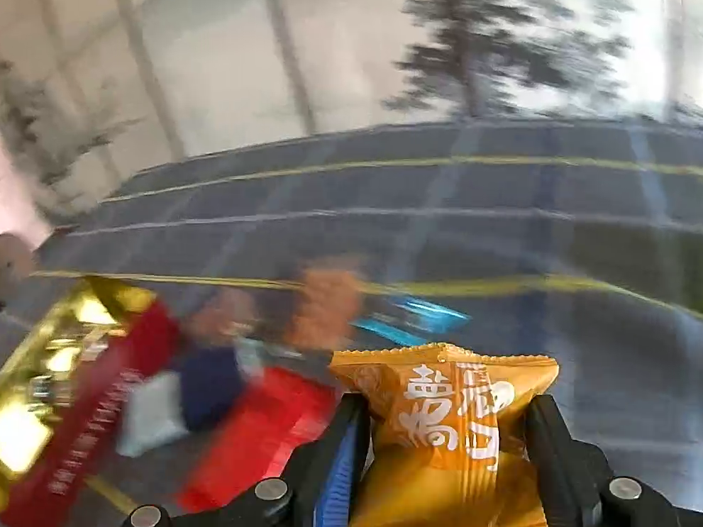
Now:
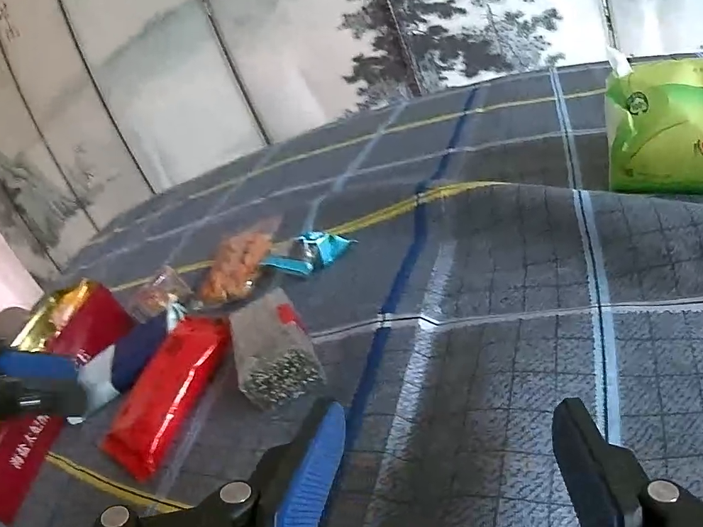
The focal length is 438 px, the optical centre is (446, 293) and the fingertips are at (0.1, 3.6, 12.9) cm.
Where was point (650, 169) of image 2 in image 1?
out of view
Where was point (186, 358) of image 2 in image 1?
[285, 427]
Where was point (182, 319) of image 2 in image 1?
[269, 368]
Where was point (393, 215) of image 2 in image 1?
[497, 291]
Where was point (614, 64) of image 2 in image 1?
out of view
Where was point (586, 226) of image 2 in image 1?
[689, 362]
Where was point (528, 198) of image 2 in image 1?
[641, 314]
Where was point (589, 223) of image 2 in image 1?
[691, 356]
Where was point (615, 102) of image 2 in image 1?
out of view
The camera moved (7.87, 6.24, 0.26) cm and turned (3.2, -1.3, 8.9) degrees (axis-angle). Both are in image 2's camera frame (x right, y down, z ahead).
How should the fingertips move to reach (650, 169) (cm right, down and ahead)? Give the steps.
Same point in image 1: out of view, so can't triangulate
Depth ≈ 22.2 cm
Right of the camera ≈ 11.5 cm
Down from the camera ≈ -7.1 cm
From the fingertips = (right, down, depth) − fingertips = (11.5, -7.1, 22.2) − (0.1, 3.6, 12.9) = (11.4, -10.7, 9.3) cm
Between the fingers? no
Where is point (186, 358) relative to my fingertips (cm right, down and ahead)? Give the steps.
Same point in image 1: (285, 427)
Lens distortion: too large to triangulate
Depth ≈ 22.3 cm
Right of the camera ≈ -15.3 cm
Down from the camera ≈ 3.8 cm
From the fingertips = (right, down, depth) − fingertips = (-15.3, 3.8, 22.3) − (0.1, 3.6, 12.9) = (-15.4, 0.2, 9.4) cm
Between the fingers? no
